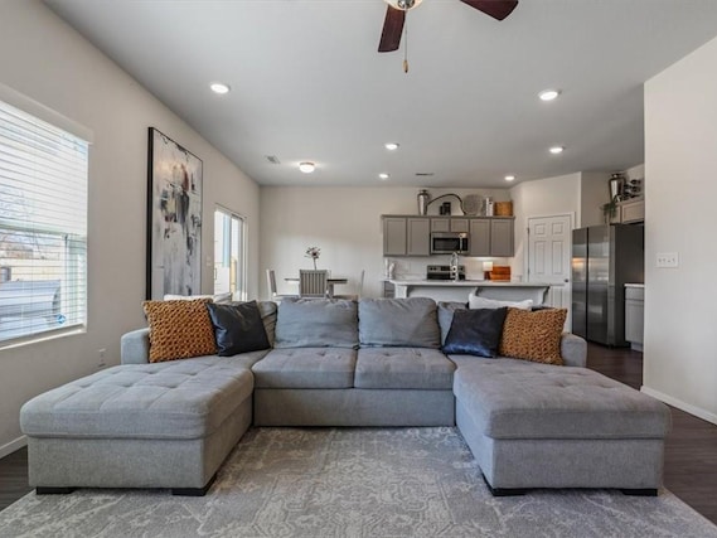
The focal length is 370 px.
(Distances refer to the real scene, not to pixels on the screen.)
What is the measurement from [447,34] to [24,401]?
11.6ft

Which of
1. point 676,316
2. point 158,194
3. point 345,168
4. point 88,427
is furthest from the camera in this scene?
point 345,168

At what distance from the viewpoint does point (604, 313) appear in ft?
17.2

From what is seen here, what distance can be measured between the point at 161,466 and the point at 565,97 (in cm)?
419

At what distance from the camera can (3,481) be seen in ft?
6.14

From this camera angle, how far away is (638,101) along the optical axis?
11.6ft

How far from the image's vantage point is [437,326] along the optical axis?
10.1 ft

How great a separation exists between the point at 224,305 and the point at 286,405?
3.07 feet

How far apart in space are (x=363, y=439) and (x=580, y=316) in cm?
490

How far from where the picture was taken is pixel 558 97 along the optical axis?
3.48m

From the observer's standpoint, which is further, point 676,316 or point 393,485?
point 676,316

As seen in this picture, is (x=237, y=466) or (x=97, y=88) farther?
(x=97, y=88)

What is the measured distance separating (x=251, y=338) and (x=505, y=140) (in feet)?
12.7

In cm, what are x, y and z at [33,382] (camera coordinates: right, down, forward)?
(-197, 69, 227)

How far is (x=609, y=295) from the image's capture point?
16.9ft

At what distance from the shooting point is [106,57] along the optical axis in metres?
2.86

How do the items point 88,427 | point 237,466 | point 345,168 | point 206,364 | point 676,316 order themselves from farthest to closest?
1. point 345,168
2. point 676,316
3. point 206,364
4. point 237,466
5. point 88,427

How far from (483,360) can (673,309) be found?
5.71 ft

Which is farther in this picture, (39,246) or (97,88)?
(97,88)

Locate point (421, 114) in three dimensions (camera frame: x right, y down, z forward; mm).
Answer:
(658, -1618, 3889)

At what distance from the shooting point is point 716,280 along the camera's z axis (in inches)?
103

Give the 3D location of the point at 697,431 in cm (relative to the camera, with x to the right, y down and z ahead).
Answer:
(229, 110, 250)

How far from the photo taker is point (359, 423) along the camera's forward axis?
2.47 meters
